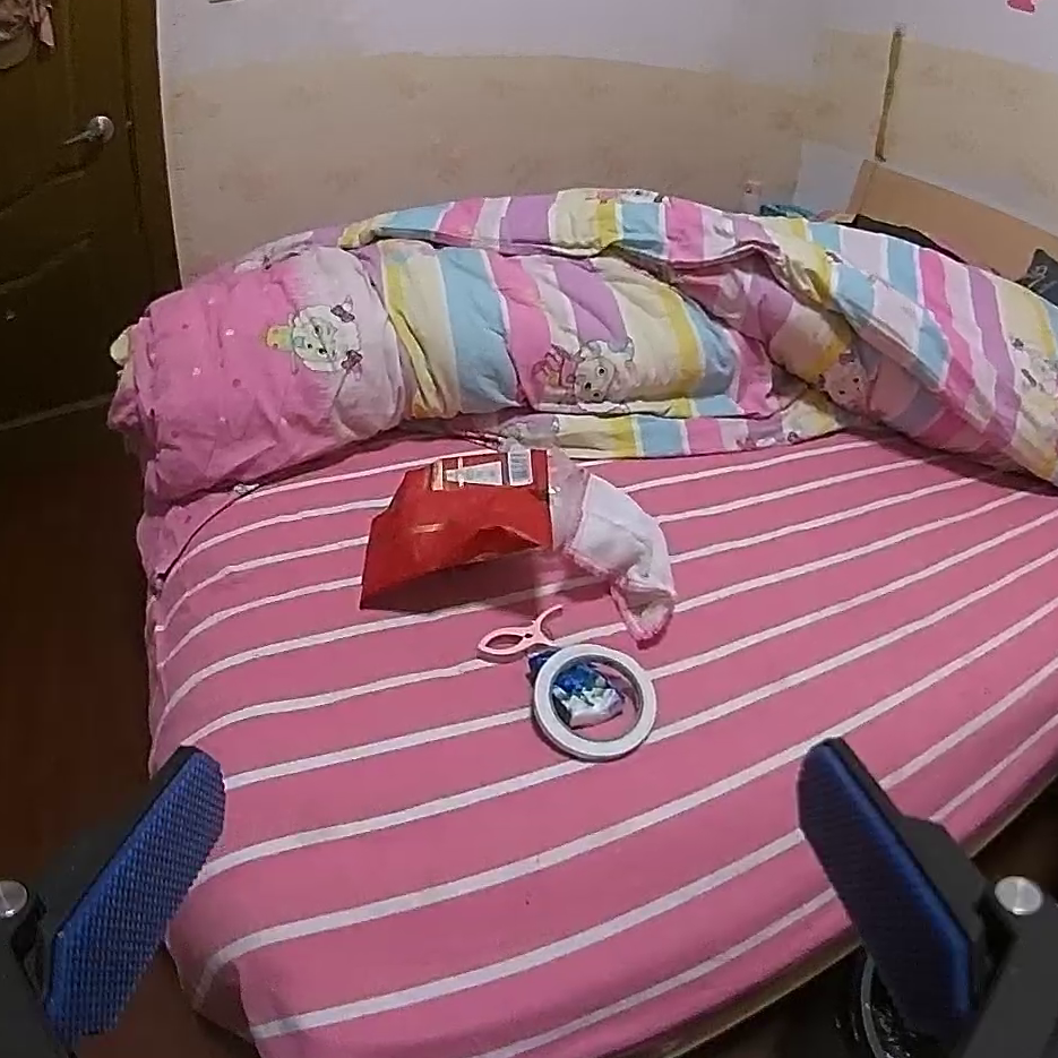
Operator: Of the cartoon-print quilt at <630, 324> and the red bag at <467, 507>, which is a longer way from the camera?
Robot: the cartoon-print quilt
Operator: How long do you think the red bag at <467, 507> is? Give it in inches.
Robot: It's 7.4 in long.
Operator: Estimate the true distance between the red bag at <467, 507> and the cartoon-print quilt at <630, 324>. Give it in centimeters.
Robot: Estimated: 41.7 cm.
